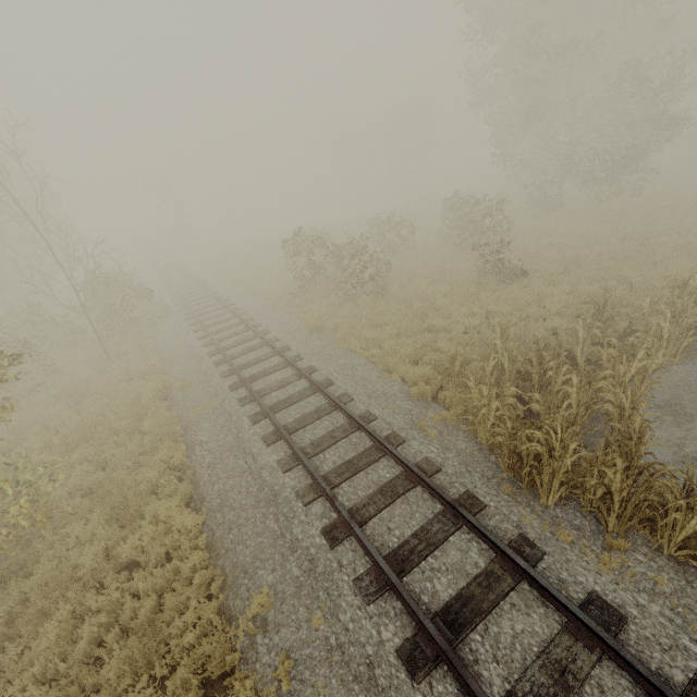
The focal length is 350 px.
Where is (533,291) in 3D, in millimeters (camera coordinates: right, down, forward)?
(7267, -2251, 13719)

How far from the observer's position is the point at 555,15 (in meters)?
20.6

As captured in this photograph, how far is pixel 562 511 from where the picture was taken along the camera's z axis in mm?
5773

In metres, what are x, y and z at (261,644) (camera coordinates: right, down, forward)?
(-1.23, 4.19, 4.93)

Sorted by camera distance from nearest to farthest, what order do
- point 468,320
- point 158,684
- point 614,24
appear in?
1. point 158,684
2. point 468,320
3. point 614,24

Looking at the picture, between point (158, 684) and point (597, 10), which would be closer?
point (158, 684)

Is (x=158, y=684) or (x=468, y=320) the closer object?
(x=158, y=684)

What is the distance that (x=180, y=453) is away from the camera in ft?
29.3

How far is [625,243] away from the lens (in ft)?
51.8

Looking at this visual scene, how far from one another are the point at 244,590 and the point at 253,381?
6.15 m

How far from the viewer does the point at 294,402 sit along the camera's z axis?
9.48 m

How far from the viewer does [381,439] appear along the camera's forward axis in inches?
292

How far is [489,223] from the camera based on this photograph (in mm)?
18094

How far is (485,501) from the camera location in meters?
6.01

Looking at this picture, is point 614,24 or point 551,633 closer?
point 551,633

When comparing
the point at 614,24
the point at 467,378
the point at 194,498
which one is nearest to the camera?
the point at 194,498

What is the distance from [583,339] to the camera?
31.4 feet

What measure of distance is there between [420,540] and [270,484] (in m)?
3.25

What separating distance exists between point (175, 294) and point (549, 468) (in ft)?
73.4

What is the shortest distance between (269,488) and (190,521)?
1.69 meters

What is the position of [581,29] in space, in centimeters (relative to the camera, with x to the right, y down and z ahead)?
(1423, -1950, 2133)
